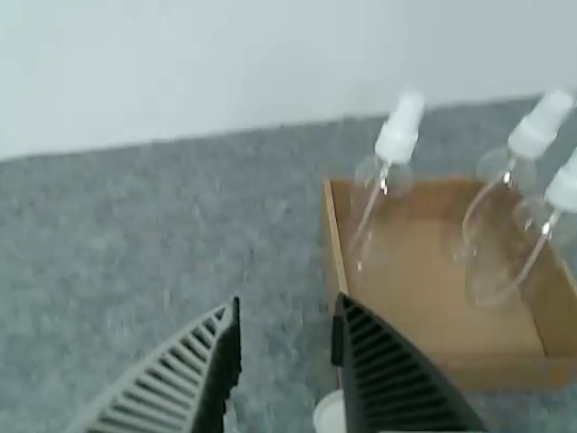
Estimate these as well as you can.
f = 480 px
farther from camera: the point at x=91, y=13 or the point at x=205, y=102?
the point at x=205, y=102
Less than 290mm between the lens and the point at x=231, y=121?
nope
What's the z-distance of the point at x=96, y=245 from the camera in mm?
382mm
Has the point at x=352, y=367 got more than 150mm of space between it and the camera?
nope
